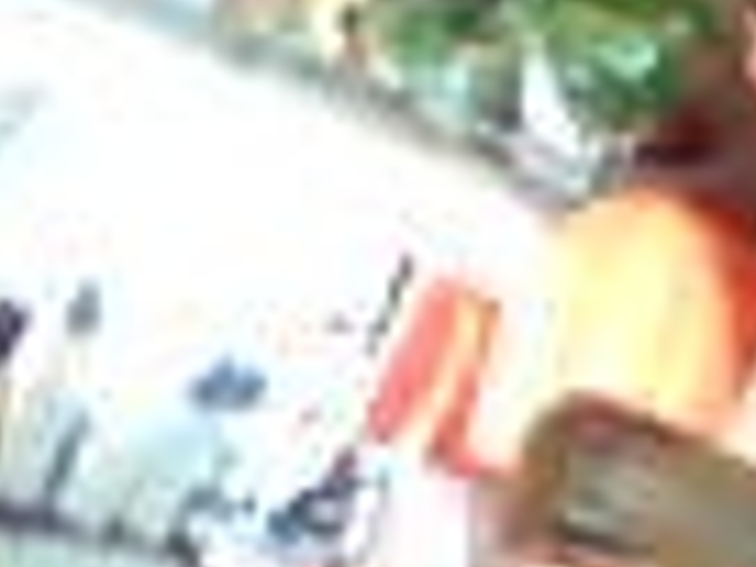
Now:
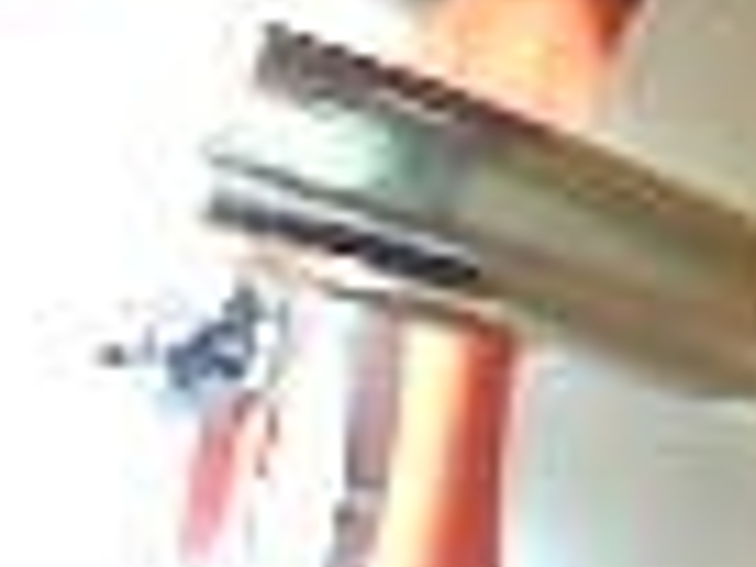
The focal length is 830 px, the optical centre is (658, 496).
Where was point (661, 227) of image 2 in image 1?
out of view
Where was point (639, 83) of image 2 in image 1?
out of view
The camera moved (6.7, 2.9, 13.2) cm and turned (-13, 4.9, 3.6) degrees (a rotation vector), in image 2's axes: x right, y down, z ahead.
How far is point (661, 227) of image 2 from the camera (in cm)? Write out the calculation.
Same point in image 1: out of view, so can't triangulate
Depth ≈ 36.2 cm
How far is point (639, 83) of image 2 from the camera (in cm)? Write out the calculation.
Same point in image 1: out of view, so can't triangulate
Depth ≈ 59.0 cm
